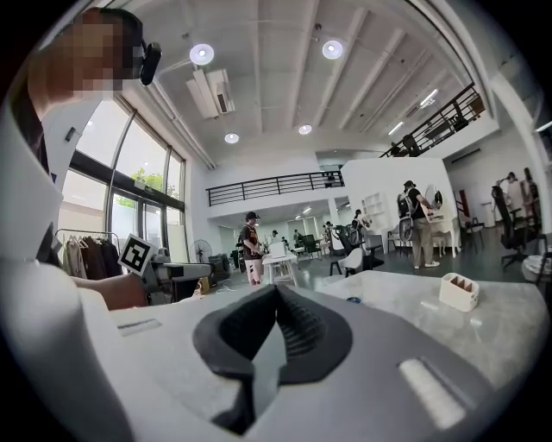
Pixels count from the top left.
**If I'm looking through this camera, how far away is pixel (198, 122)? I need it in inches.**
Depth: 161.8 inches.

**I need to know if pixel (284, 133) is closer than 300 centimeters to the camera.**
No

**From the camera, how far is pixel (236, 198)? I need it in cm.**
It's about 542.1 centimeters away.

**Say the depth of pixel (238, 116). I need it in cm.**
Depth: 447.2 centimeters.

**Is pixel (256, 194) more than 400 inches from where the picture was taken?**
No

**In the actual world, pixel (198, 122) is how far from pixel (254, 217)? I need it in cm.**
496.7 centimeters

